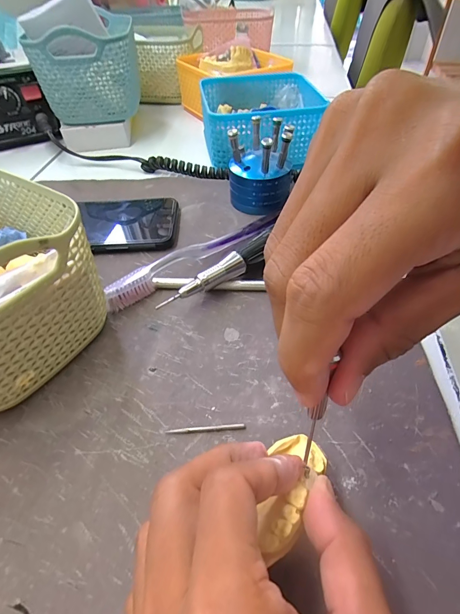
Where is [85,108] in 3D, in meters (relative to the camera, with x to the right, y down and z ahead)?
(-0.170, -0.233, 0.406)

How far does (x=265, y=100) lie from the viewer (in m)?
0.448

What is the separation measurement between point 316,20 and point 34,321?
200.3 cm

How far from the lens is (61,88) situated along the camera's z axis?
15.28 inches

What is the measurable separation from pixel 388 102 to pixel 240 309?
175mm

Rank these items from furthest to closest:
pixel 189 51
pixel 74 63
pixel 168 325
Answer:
pixel 189 51, pixel 74 63, pixel 168 325

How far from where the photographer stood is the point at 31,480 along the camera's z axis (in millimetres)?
171

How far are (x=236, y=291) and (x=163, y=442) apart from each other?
119 millimetres

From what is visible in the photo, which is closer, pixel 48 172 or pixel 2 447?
pixel 2 447

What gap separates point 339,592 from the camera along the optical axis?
108mm

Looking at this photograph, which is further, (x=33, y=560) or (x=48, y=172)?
(x=48, y=172)

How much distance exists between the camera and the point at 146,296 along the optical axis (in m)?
0.255

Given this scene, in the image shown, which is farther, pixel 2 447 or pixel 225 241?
pixel 225 241

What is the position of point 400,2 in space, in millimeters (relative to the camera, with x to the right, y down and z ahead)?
(337, -601, 666)

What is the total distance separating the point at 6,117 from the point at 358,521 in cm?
54.6

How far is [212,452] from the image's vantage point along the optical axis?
5.56 inches

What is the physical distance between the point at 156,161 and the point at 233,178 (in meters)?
0.119

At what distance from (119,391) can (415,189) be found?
0.184 meters

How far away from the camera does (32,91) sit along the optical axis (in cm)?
42.1

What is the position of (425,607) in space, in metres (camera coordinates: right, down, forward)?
(0.078, 0.120, 0.131)

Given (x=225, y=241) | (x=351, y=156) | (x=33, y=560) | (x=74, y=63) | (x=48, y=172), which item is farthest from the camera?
(x=48, y=172)

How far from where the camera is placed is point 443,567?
0.456 ft

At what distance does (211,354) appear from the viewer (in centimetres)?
21.8
